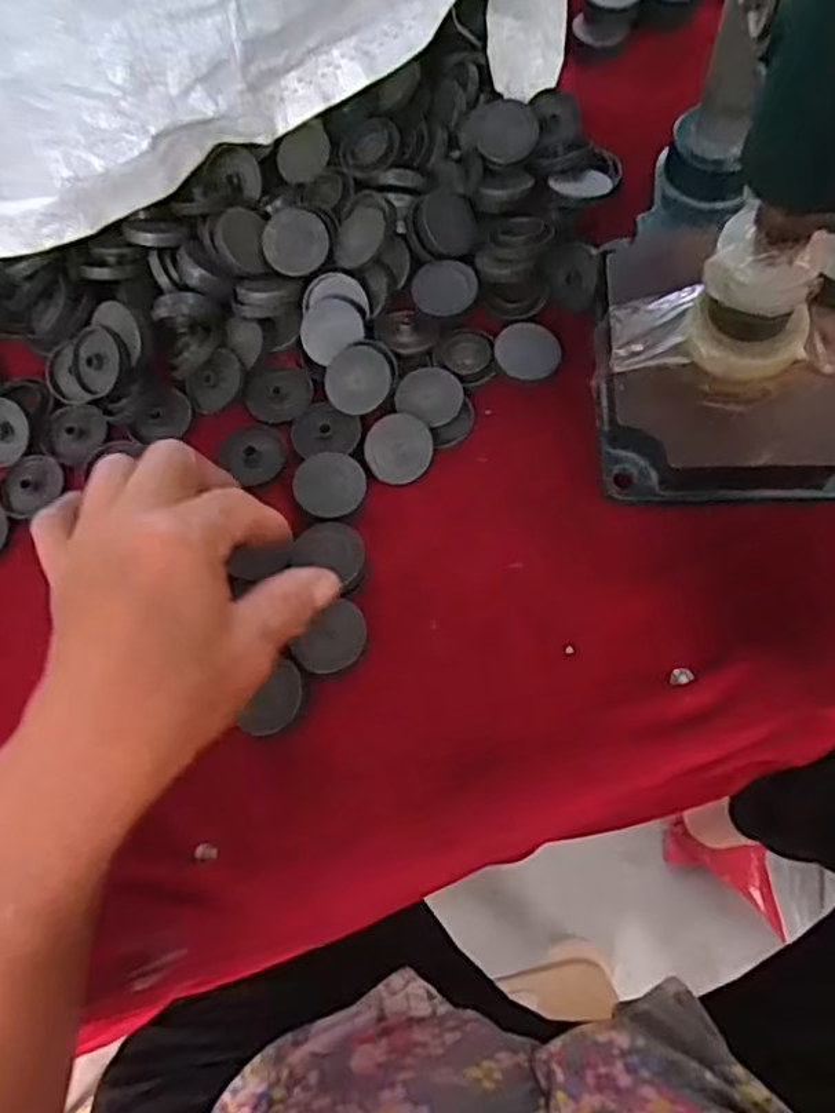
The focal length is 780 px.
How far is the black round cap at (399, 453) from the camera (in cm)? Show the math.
Edge pixels: (398, 412), (398, 486)
True size: about 3.5 cm
Size in pixels = 486 - 412 = 74 px
Distance = focal length * true size / size in pixels = 780 * 3.5 / 74 = 36.9 cm
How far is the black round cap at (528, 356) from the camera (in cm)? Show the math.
Edge pixels: (493, 352), (562, 352)
True size: about 3.4 cm
Size in pixels = 562 - 493 = 69 px
Distance = focal length * true size / size in pixels = 780 * 3.4 / 69 = 38.4 cm
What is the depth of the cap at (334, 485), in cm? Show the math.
Edge pixels: (292, 485), (367, 485)
True size: about 3.5 cm
Size in pixels = 367 - 292 = 75 px
Distance = focal length * true size / size in pixels = 780 * 3.5 / 75 = 36.4 cm
